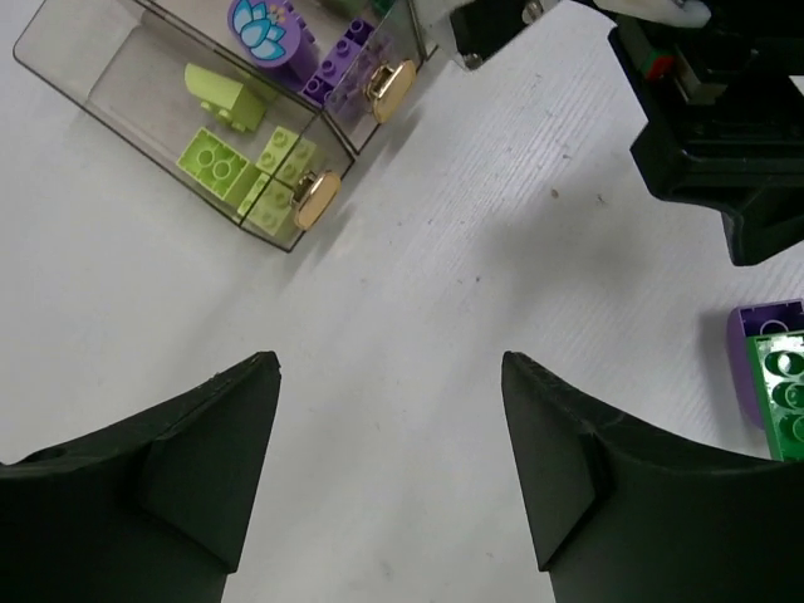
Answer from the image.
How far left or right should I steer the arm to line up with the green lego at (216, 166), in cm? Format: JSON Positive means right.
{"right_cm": -11.9}
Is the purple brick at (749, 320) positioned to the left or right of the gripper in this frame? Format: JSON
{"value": "right"}
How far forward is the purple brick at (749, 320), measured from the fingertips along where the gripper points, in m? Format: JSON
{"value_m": 0.073}
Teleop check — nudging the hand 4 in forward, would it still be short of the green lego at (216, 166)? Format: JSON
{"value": true}
